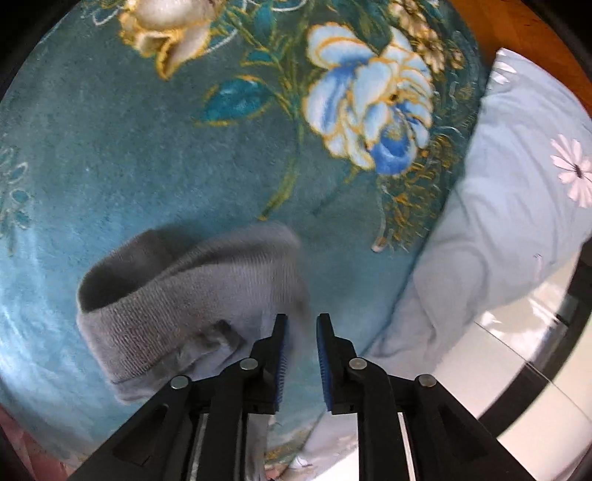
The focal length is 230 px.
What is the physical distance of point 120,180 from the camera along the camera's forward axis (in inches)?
4.10

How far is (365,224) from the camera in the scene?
0.791 feet

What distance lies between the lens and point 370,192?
22.4 centimetres

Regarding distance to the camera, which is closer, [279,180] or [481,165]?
[279,180]

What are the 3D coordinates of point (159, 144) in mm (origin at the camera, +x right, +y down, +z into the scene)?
(-88, -71, 109)

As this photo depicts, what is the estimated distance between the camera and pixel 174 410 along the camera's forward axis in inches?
2.02

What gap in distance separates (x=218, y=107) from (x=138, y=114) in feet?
0.17

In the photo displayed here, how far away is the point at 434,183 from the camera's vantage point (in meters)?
0.28

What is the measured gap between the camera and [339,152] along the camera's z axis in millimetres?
182

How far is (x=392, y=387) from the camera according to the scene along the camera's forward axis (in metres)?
0.07

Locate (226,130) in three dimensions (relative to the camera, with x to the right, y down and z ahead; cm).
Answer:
(-4.9, -8.6, 12.8)

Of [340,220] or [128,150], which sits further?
[340,220]

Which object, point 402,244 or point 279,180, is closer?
point 279,180

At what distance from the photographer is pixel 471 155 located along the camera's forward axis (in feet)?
0.92

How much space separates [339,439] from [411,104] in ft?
2.50

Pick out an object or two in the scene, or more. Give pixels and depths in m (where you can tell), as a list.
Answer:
- blanket [147,147]: 0.106 m
- pillow [518,221]
- sock [192,296]

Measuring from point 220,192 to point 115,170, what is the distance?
0.253 feet

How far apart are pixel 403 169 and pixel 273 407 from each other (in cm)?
26.5
